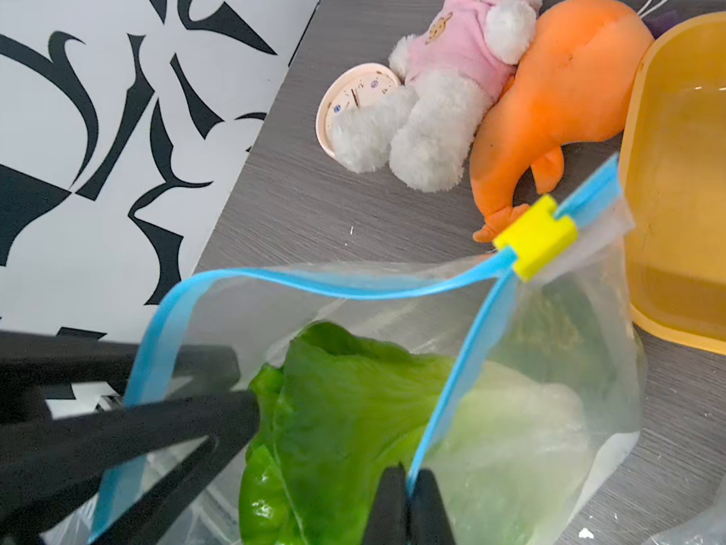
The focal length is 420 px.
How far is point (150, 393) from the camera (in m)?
0.14
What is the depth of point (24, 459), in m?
0.10
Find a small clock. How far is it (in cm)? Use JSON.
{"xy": [368, 80], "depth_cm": 52.7}
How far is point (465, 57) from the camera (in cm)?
39.4
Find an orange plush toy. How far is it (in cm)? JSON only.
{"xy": [563, 103], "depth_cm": 35.3}
